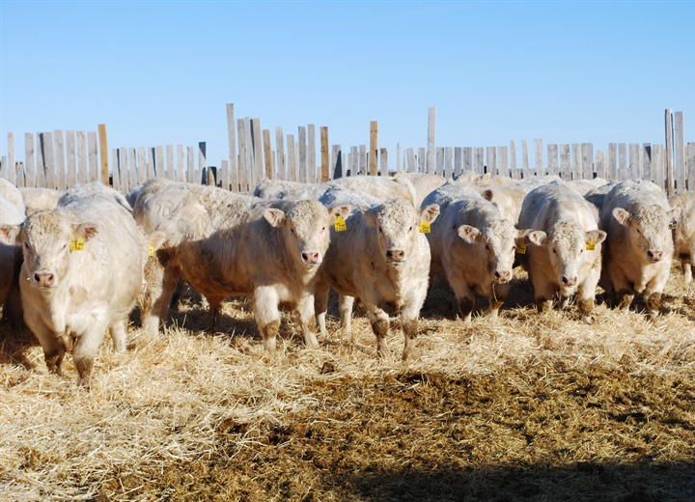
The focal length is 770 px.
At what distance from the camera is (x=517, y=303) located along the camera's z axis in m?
10.3

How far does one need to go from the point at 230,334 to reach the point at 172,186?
1919 mm

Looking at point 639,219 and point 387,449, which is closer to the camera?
point 387,449

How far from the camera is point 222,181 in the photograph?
17234mm

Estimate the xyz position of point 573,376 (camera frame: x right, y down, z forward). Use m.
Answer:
(2.00, 1.11, 6.79)

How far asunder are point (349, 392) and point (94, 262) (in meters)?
2.45

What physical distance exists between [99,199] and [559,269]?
5170mm

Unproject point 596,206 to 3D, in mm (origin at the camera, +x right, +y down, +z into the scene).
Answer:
(3818, -689, 11820)

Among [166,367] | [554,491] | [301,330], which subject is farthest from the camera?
[301,330]

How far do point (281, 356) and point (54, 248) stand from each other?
2.42 metres

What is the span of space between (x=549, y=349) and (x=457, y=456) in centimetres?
310

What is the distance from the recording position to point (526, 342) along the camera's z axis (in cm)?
803

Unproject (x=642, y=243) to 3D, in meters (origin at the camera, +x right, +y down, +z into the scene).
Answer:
(3.60, -0.09, 9.38)

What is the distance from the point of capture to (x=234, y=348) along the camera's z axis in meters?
7.96

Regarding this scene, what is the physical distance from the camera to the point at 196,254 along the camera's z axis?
338 inches

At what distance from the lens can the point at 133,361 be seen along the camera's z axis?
23.6 ft

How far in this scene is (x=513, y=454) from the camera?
502 centimetres

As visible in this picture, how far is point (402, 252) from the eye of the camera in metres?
7.16

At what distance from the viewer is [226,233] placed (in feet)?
27.9

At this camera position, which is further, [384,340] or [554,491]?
[384,340]

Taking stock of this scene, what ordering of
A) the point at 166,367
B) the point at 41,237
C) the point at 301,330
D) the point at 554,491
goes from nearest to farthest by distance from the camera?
1. the point at 554,491
2. the point at 41,237
3. the point at 166,367
4. the point at 301,330

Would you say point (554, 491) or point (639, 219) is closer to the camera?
point (554, 491)

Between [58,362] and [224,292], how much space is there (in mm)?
2321
